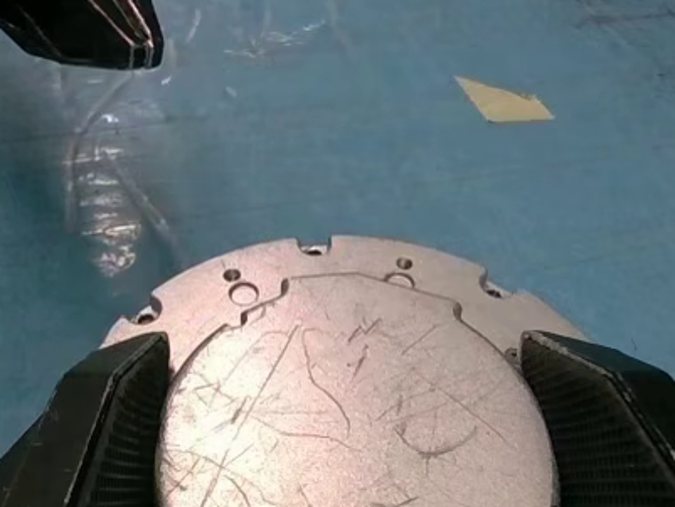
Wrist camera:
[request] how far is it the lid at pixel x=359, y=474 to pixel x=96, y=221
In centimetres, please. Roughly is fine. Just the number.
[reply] 13
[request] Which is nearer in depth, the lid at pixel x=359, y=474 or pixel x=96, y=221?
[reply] lid at pixel x=359, y=474
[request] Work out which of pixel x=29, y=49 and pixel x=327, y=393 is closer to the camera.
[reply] pixel x=327, y=393
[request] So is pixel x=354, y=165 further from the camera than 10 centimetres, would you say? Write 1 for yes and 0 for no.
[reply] 1
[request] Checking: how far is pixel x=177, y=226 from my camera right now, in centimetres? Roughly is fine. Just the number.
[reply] 18
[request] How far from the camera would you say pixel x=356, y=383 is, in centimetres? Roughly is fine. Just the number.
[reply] 9
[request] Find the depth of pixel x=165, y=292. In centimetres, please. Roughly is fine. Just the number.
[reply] 11
